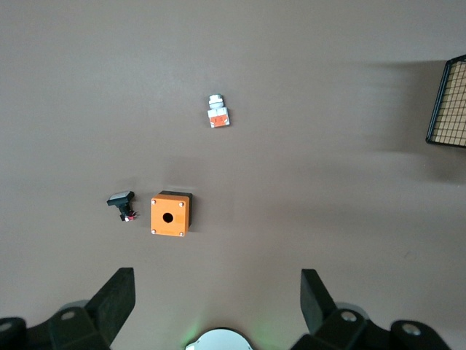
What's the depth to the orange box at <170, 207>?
about 56.9 centimeters

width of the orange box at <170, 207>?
about 8.1 centimeters

